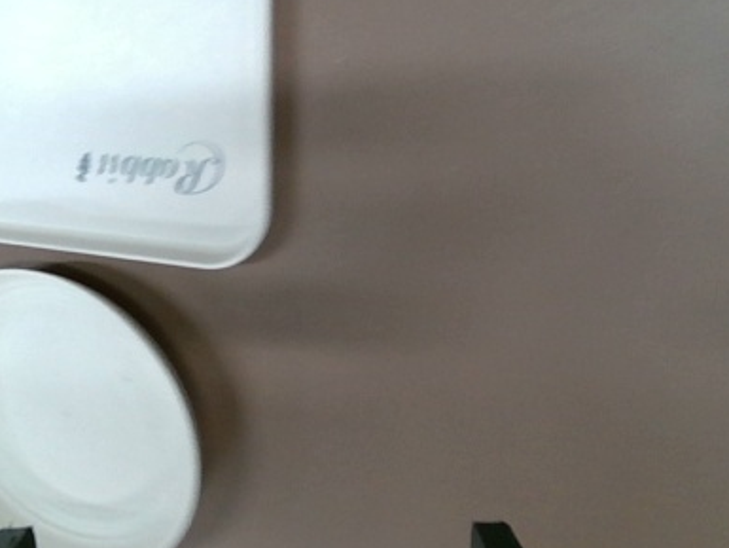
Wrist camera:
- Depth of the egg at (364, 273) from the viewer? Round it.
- Not in this picture
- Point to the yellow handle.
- Not in view
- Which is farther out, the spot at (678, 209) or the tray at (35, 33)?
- The tray at (35, 33)
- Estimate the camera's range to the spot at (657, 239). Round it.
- 13 inches
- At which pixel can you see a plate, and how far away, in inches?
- (55, 418), 17 inches
